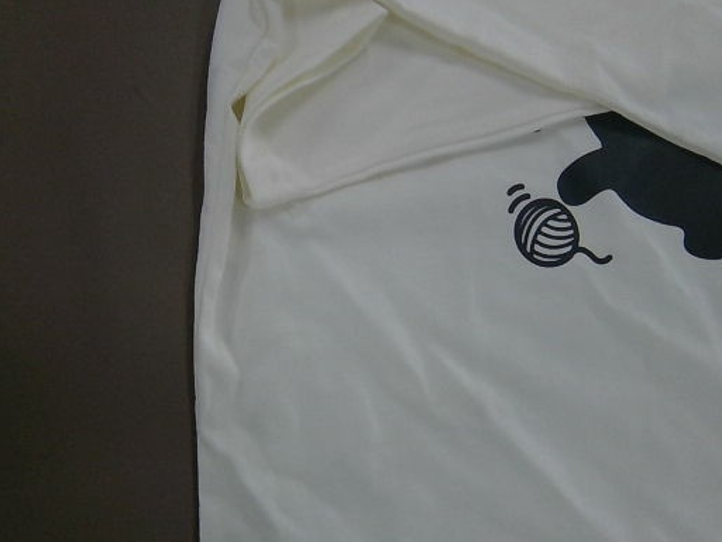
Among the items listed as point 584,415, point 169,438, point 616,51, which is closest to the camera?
point 169,438

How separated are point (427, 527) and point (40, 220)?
0.199 metres

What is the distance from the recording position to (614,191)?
0.304 meters

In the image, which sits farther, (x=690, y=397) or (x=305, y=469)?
(x=690, y=397)

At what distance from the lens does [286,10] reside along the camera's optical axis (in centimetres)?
28.6

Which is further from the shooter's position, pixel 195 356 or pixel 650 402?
pixel 650 402

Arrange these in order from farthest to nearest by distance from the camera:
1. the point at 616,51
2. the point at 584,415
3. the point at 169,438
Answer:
the point at 616,51 → the point at 584,415 → the point at 169,438

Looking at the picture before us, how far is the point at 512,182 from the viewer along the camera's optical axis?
29.5 centimetres

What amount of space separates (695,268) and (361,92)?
0.563 ft

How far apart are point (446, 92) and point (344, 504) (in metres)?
0.182

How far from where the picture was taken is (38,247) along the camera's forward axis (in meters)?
0.257

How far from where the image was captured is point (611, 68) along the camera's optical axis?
1.014 ft

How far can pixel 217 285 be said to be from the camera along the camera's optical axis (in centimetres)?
26.4

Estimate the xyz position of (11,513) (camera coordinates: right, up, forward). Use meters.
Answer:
(-0.132, -0.091, 0.241)

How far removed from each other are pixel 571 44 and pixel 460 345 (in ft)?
0.488

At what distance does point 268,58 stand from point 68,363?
14.9 cm

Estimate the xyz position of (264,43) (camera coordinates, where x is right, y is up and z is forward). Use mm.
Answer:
(-41, 97, 280)

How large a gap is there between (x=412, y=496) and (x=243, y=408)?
7.7cm

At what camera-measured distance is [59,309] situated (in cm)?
25.5

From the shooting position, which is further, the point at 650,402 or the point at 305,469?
the point at 650,402

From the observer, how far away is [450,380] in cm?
27.6

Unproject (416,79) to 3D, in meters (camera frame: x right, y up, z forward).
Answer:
(0.025, 0.085, 0.293)

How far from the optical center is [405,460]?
0.268 meters
